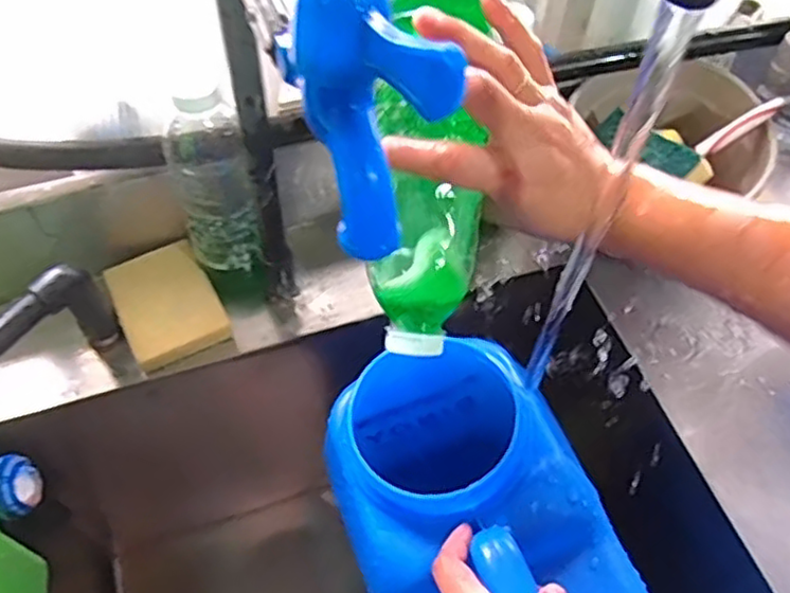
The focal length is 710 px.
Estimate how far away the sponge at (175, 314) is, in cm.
58.2
